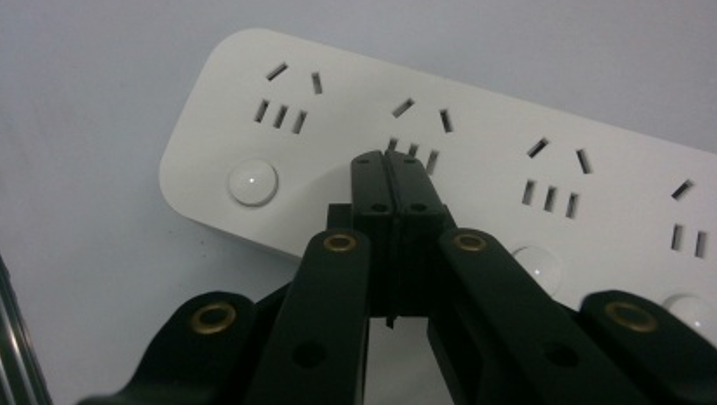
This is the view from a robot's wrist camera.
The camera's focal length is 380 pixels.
the round button at (x=253, y=181) / pixel (x=207, y=164) distance: 0.7 inches.
pixel (x=126, y=209)/pixel (x=703, y=285) farther from lens: Pixel (x=126, y=209).
distance from camera to pixel (x=18, y=25): 6.6 inches.
pixel (x=700, y=232) depth estimate: 4.2 inches.
range to the round button at (x=253, y=181): 4.4 inches.
depth margin pixel (x=244, y=265) over pixel (x=207, y=164): 0.9 inches.
